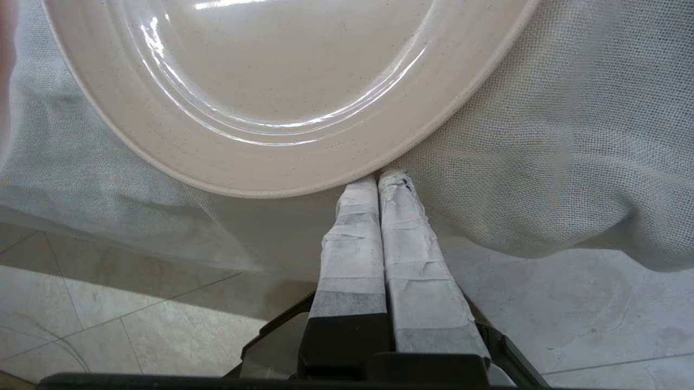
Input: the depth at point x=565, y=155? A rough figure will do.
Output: About 13 centimeters.
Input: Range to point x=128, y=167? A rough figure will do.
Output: About 20 centimeters.
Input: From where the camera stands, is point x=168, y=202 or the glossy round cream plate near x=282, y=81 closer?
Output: The glossy round cream plate near x=282, y=81.
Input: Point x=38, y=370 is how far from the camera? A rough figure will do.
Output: About 116 centimeters.
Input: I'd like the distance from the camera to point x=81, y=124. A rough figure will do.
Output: About 18 centimeters.
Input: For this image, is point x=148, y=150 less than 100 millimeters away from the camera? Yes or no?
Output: No.
